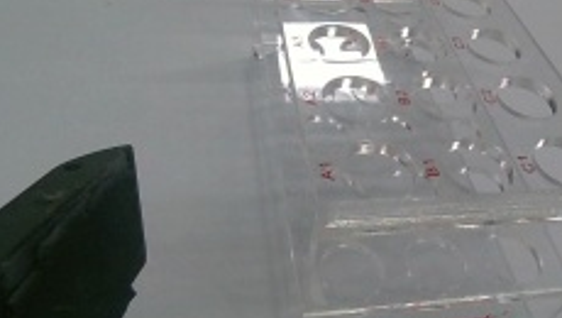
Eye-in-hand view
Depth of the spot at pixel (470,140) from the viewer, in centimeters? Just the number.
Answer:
13
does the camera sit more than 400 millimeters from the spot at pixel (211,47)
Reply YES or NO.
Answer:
NO
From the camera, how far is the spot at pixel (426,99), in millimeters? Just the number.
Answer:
137
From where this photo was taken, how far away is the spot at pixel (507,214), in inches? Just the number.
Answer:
4
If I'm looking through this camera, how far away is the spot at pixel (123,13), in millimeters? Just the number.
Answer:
278
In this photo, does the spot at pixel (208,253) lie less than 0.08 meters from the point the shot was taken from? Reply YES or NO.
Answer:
NO
